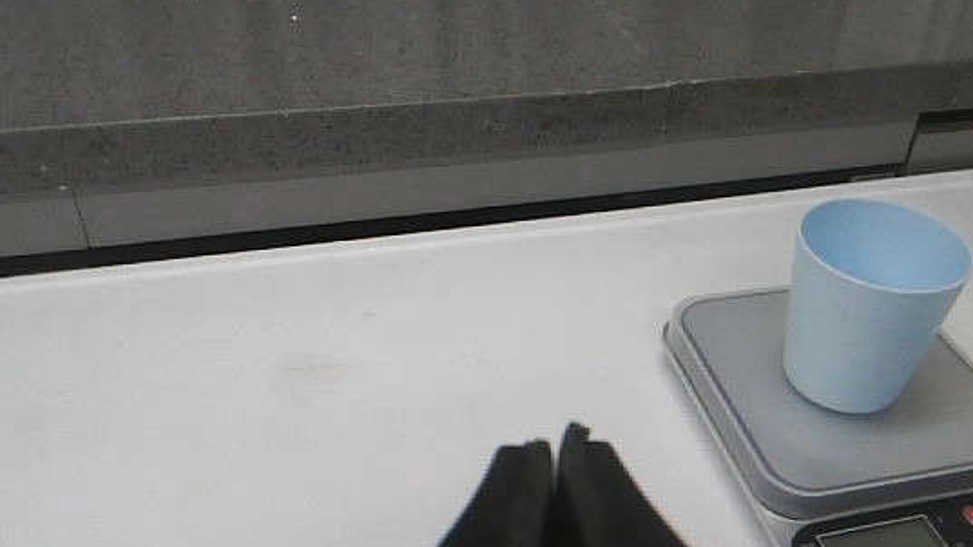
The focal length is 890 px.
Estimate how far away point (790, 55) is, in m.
0.625
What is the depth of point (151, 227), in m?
0.547
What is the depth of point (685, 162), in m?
0.631
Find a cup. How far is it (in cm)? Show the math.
Pixel: (879, 265)
Edge pixels: (852, 412), (893, 204)
Span in pixels = √((893 − 852)² + (412 − 204)²) = 212 px
True span ≈ 9.9 cm
Depth = focal length × true span ÷ span in pixels = 890 × 9.9 ÷ 212 = 41.6 cm
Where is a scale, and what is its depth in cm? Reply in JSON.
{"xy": [915, 513], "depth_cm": 40.0}
